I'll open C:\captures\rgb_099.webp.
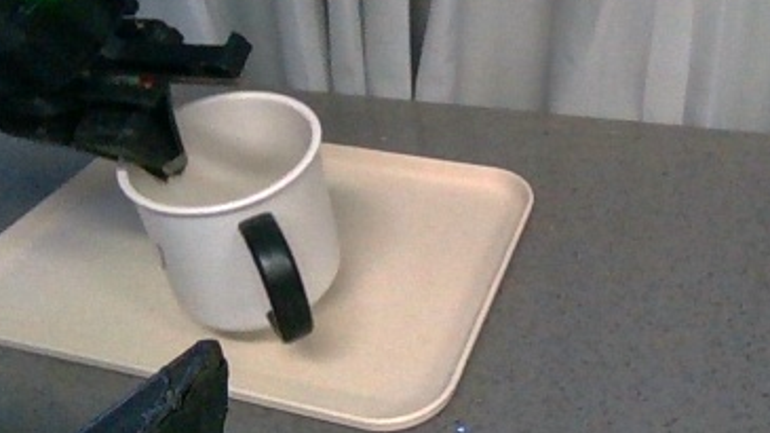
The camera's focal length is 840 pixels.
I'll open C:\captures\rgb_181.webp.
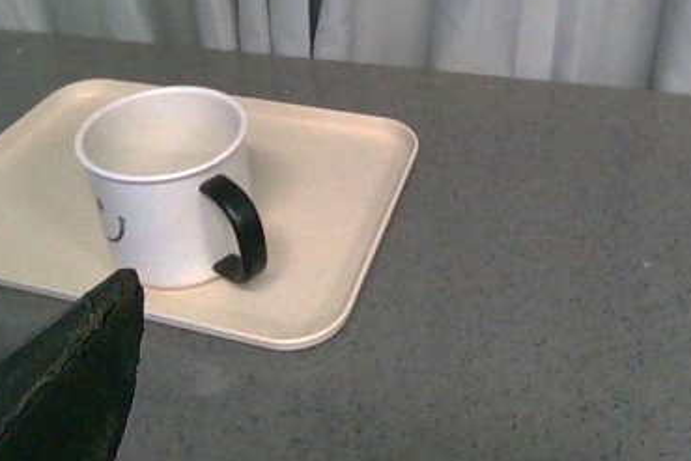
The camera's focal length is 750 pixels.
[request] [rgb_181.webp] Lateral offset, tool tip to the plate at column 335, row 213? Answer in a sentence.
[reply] My estimate is 1.8in left.
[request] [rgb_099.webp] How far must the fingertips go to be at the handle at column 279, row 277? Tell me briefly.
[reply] roughly 12.0in
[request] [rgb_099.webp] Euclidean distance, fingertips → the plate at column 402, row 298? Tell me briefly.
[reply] Approximately 15.4in.
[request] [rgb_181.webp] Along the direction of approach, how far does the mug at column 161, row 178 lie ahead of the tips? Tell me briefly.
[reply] Approx. 9.9in.
